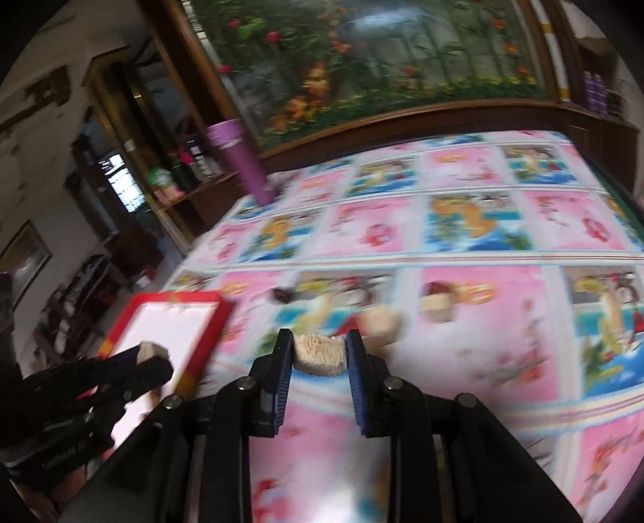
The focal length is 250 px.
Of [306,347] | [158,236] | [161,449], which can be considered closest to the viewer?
[161,449]

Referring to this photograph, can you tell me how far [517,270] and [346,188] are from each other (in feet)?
1.085

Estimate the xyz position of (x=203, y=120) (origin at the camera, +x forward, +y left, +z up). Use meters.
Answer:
(1.268, 0.754, 0.990)

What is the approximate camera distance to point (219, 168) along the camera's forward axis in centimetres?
154.6

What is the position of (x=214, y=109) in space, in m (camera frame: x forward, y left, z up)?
(1.308, 0.712, 1.107)

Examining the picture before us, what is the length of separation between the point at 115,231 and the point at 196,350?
4304 millimetres

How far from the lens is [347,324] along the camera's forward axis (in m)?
0.216

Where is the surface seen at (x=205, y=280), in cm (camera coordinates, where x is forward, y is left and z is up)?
(39.6, 19.6, -1.4)

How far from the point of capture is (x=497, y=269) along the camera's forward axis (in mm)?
184

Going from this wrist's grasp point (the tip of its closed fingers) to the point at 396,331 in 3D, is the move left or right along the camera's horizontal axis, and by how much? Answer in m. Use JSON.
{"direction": "right", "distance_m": 0.061}

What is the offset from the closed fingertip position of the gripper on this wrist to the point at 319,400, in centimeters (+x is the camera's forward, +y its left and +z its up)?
(4.2, 0.1, -6.2)

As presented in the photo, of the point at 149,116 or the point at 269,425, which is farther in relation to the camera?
the point at 149,116

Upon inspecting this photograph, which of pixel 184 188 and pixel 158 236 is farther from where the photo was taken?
pixel 158 236

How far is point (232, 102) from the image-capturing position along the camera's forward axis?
3.863 ft

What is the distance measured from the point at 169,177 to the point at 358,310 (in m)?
2.012

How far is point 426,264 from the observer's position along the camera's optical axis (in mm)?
226

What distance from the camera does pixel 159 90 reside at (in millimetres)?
2342

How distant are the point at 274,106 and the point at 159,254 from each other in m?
3.113

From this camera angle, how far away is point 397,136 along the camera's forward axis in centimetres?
101.2

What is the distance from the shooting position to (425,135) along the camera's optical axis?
3.152 feet

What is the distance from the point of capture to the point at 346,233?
0.323 m

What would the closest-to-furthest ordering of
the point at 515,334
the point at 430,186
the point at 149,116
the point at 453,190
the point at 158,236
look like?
1. the point at 515,334
2. the point at 453,190
3. the point at 430,186
4. the point at 149,116
5. the point at 158,236

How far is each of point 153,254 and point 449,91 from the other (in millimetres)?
3981

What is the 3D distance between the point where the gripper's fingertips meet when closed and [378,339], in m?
0.062

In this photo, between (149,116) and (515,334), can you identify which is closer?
(515,334)

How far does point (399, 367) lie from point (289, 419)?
93 mm

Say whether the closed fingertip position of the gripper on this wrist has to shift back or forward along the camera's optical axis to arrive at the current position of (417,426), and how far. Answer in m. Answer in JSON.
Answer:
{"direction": "back", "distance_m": 0.073}
